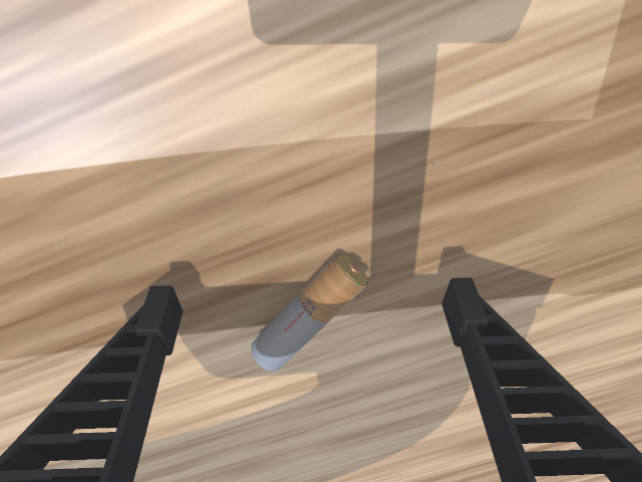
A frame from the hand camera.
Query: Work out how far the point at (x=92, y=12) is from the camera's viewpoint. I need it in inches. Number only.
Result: 3.6
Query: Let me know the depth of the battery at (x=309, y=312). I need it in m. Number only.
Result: 0.132
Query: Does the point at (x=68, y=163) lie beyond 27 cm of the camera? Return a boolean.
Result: False
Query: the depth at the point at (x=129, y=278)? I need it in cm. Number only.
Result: 13.4
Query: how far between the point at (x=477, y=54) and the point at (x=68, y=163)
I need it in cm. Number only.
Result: 11.5
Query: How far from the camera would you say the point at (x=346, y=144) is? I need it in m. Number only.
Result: 0.115
